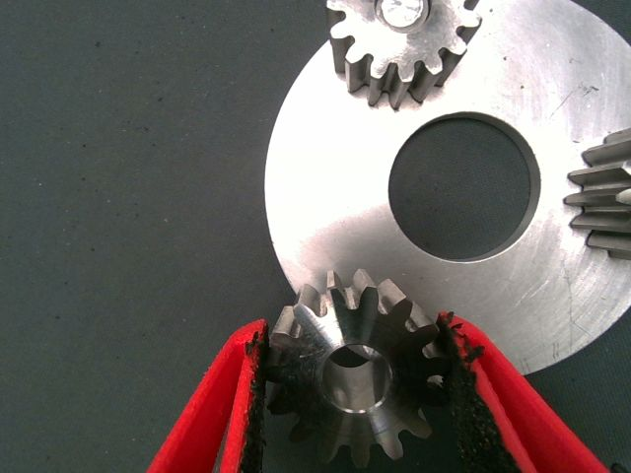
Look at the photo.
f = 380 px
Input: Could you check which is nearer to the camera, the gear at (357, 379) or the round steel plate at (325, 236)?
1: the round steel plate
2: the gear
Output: 2: the gear
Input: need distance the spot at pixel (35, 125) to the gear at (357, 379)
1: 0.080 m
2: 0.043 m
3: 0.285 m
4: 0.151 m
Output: 4: 0.151 m
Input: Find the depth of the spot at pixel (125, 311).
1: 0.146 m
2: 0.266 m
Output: 1: 0.146 m
